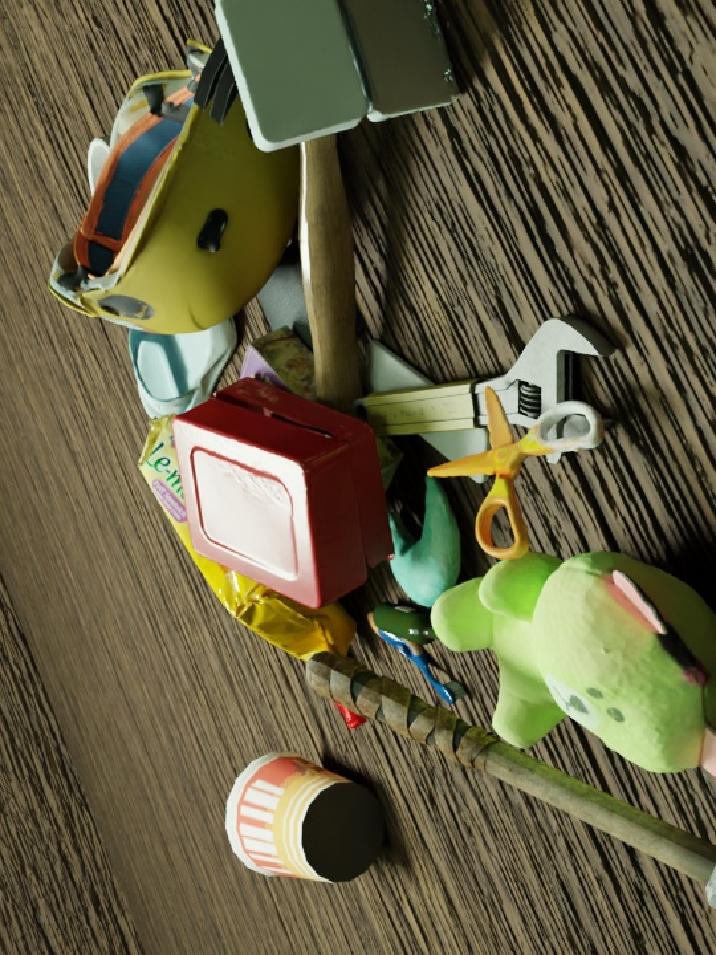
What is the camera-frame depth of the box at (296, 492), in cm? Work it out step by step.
Edges: (282, 388), (282, 595)
Physical span across the view ≈ 15.4 cm
Span in the image = 595 - 388 = 207 px
Focal length ≈ 1220 px
Distance = focal length × physical span / span in the image = 1220 × 15.4 / 207 = 90.8 cm
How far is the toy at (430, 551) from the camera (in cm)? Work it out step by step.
Edges: (427, 477), (427, 608)
Physical span across the view ≈ 9.6 cm
Span in the image = 608 - 477 = 131 px
Distance = focal length × physical span / span in the image = 1220 × 9.6 / 131 = 89.4 cm
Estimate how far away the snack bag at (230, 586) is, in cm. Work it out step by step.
Edges: (147, 432), (346, 653)
Physical span across the view ≈ 26.4 cm
Span in the image = √((346 - 147)² + (653 - 432)²) = 297 px
Distance = focal length × physical span / span in the image = 1220 × 26.4 / 297 = 108.4 cm
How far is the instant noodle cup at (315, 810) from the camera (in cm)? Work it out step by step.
Edges: (225, 819), (384, 819)
Physical span across the view ≈ 15.7 cm
Span in the image = 384 - 225 = 159 px
Distance = focal length × physical span / span in the image = 1220 × 15.7 / 159 = 120.5 cm
